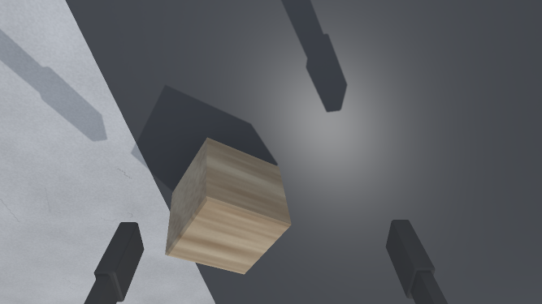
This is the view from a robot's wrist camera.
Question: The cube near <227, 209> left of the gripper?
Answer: Yes

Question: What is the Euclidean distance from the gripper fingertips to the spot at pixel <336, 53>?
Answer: About 6.7 cm

